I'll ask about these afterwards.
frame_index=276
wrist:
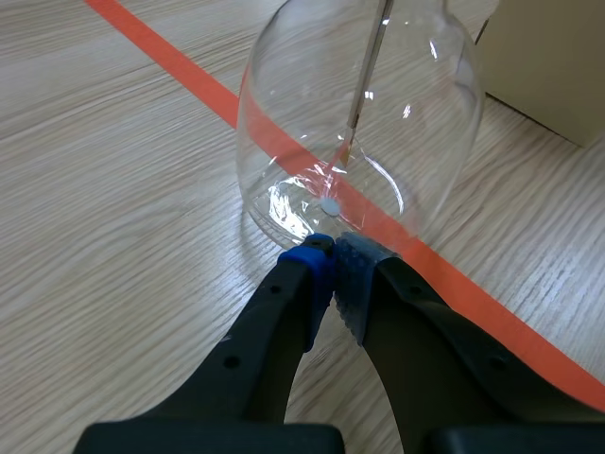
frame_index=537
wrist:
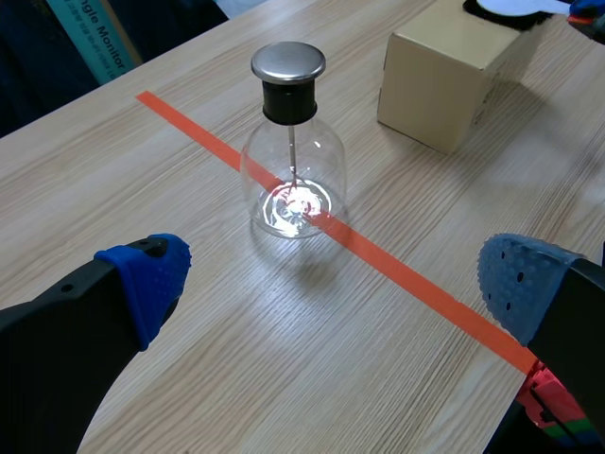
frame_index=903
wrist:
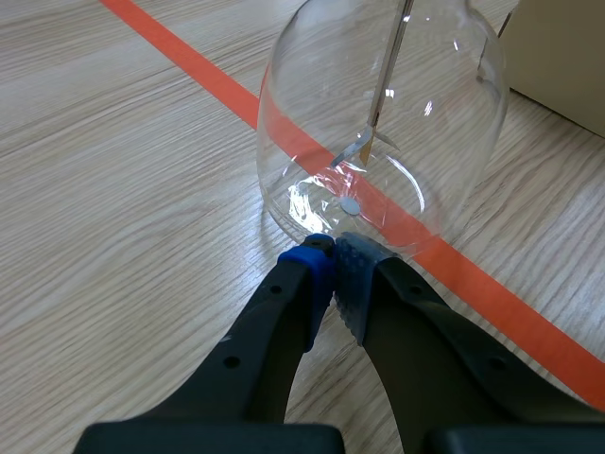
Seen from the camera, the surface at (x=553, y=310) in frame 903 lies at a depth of 160 mm.
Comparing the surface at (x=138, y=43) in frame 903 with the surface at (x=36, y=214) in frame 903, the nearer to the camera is the surface at (x=36, y=214) in frame 903.
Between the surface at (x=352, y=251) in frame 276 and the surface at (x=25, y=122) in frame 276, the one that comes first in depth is the surface at (x=352, y=251) in frame 276.
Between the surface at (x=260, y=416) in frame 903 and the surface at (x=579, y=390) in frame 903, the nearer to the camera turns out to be the surface at (x=260, y=416) in frame 903.
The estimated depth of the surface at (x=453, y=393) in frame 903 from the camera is 70 mm.
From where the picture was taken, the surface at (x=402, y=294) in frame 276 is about 89 mm away.
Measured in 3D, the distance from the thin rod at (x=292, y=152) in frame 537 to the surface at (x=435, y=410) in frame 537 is 212 mm.
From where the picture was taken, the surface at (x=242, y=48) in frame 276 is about 265 mm away.
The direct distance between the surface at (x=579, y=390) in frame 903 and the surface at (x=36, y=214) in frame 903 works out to 248 mm.
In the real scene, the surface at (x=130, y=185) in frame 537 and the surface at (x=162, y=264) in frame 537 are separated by 342 mm, point to point.
